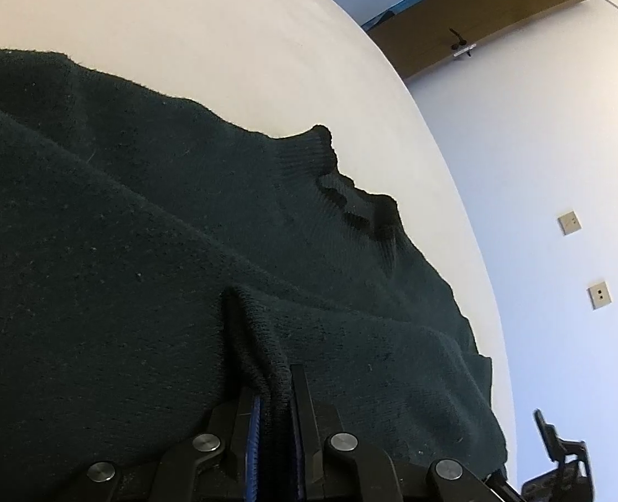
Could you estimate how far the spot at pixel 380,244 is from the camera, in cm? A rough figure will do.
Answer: That's 23 cm.
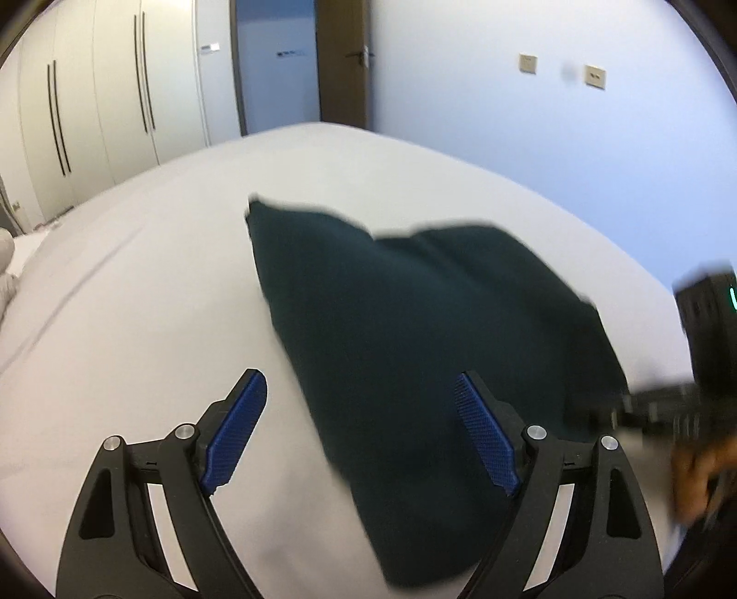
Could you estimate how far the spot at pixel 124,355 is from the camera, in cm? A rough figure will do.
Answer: That's 18 cm.
